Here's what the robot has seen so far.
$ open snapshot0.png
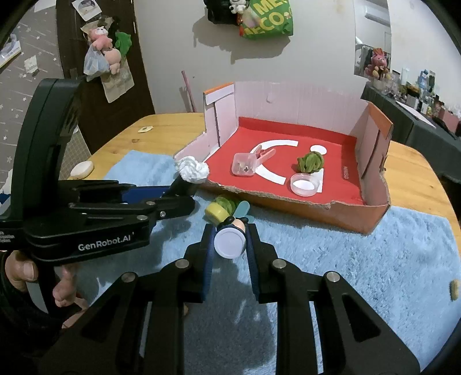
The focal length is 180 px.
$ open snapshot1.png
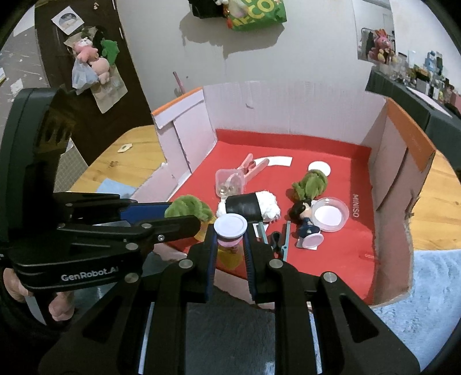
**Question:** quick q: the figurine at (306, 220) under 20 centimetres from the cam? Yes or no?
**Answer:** Yes

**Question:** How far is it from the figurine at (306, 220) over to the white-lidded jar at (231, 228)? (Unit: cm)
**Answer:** 8.6

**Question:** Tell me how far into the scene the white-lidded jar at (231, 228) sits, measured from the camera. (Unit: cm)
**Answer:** 10.8

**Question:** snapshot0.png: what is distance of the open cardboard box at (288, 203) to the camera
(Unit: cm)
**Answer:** 16.8

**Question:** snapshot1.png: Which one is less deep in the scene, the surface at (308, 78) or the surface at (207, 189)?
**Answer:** surface at (207, 189)

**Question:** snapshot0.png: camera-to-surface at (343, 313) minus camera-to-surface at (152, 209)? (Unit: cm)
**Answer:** -7.9

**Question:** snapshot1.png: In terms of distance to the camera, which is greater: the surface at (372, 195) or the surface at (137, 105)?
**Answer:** surface at (137, 105)

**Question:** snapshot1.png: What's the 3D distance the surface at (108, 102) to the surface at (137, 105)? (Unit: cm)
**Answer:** 34.5

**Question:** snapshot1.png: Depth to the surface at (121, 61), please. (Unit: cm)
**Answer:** 105.2

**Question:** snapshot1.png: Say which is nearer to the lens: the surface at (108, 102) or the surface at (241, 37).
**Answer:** surface at (241, 37)

